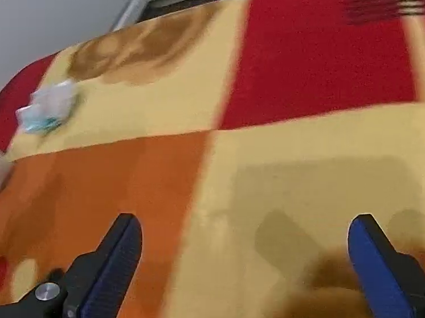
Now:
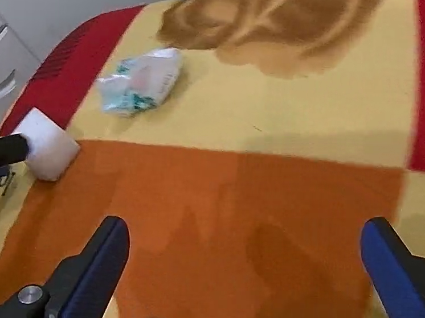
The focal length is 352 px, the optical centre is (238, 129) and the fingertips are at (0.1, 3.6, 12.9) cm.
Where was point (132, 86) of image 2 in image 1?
[42, 111]
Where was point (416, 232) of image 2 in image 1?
[221, 172]
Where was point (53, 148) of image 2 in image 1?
out of view
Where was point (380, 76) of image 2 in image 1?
[205, 69]
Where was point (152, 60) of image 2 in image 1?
[53, 90]
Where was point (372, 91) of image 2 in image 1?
[197, 81]
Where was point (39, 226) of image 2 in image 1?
out of view
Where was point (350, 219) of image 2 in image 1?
[172, 171]
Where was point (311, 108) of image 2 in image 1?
[155, 102]
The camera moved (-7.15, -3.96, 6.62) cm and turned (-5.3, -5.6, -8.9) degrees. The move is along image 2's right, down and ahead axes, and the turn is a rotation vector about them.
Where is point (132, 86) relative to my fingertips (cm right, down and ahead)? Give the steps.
In image 1: (42, 111)
Lens distortion: too large to triangulate
Depth by eye ≈ 22.7 cm
Right of the camera ≈ -7.1 cm
Down from the camera ≈ -3.0 cm
From the fingertips = (right, down, depth) − fingertips = (-7.1, -3.0, 22.7) − (0.1, 3.6, 12.9) = (-7.2, -6.6, 9.8) cm
If I closed now, would that point be between the fingertips? no
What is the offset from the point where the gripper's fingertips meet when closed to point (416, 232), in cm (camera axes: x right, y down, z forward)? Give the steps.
In image 1: (221, 172)
Lens distortion: too large to triangulate
Depth by eye ≈ 13.4 cm
Right of the camera ≈ 7.7 cm
Down from the camera ≈ 4.5 cm
From the fingertips = (right, down, depth) − fingertips = (7.7, 4.5, 13.4) − (0.1, 3.6, 12.9) = (7.6, 0.9, 0.5) cm
If I closed now, would that point be between the fingertips? no
